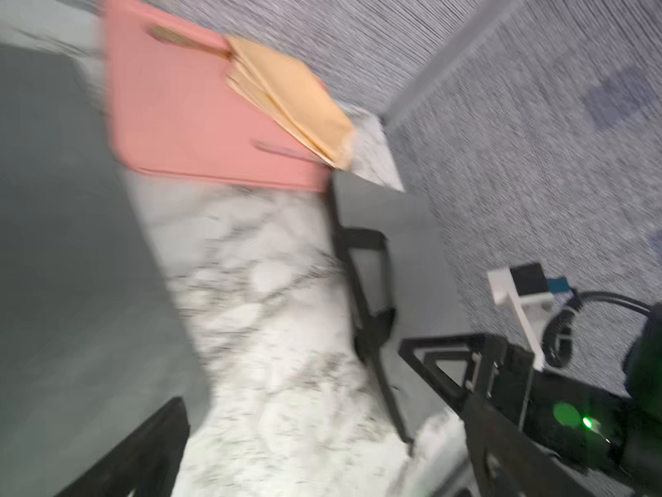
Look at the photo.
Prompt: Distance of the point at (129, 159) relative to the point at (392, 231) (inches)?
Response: 14.9 inches

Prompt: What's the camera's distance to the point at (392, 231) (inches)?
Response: 18.9 inches

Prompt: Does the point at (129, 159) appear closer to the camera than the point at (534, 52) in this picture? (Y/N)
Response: Y

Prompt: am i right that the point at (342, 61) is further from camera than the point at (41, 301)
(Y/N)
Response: Y

